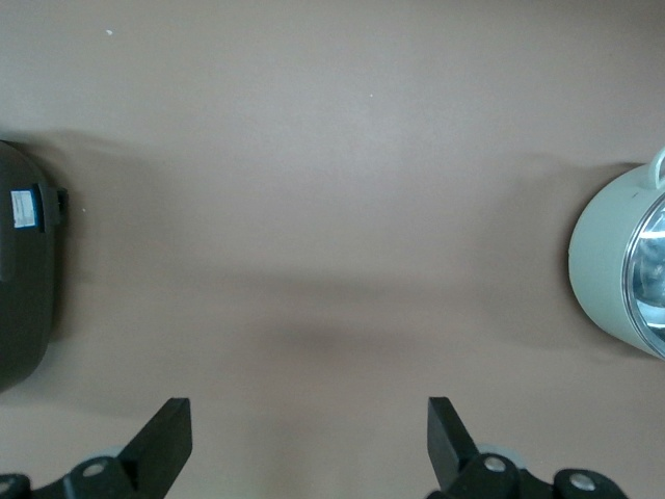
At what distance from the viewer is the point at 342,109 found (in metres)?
0.541

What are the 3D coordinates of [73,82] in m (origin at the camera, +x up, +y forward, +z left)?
(0.237, 0.552, 0.363)

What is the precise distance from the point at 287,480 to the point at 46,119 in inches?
25.27

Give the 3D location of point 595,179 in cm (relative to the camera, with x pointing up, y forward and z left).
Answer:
(10.1, 54.0, -35.2)

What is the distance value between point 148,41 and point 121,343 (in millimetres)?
434

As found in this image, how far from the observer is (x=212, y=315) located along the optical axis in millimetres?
593

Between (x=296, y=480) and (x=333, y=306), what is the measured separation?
0.290m

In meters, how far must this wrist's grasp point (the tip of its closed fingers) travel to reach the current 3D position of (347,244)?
0.413

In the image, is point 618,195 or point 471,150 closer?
point 618,195

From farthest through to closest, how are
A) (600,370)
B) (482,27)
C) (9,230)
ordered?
(600,370), (482,27), (9,230)

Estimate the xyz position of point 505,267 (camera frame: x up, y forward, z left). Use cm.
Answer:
(-1.9, 56.4, -23.8)

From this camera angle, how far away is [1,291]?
1.526 ft

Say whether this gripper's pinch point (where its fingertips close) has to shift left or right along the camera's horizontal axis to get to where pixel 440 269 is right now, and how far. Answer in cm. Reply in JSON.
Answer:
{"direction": "right", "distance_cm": 15.8}

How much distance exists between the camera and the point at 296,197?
0.562 meters

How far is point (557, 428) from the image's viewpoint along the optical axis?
1.956 feet

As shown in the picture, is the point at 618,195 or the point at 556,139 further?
the point at 556,139

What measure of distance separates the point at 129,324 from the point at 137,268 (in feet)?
0.289

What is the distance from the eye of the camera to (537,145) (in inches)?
21.15

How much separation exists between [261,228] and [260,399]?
261 mm

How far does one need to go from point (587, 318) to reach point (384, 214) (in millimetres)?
326

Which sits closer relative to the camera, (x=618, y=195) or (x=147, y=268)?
(x=618, y=195)

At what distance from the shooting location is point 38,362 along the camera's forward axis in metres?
0.564

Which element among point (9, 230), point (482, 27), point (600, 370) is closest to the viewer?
point (9, 230)

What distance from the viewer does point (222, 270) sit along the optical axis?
0.582m

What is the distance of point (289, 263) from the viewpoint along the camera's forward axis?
576mm

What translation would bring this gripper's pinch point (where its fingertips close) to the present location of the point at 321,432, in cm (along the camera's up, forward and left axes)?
(-21.1, 44.9, 1.1)

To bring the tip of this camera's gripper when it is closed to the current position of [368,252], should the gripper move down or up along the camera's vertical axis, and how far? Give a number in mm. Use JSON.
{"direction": "up", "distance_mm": 65}
